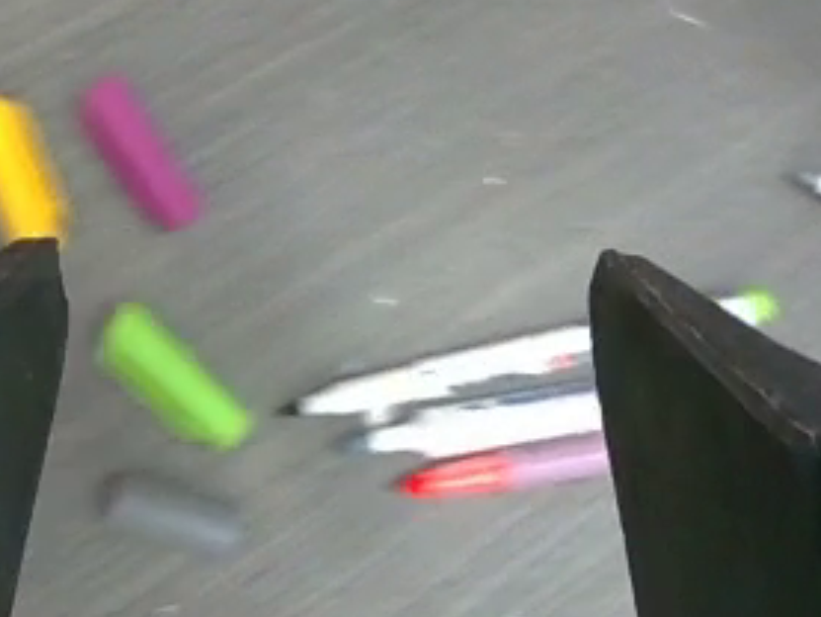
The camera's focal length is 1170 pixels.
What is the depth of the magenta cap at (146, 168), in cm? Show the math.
Physical span ≈ 4.2 cm
Opposite edges: (94, 83), (182, 227)
Span in pixels = √((182 - 94)² + (227 - 83)²) = 169 px
Depth = focal length · physical span / span in pixels = 1170 · 4.2 / 169 = 29.1 cm
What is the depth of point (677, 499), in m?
0.113
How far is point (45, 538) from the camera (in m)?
0.271
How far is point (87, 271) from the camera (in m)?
0.287
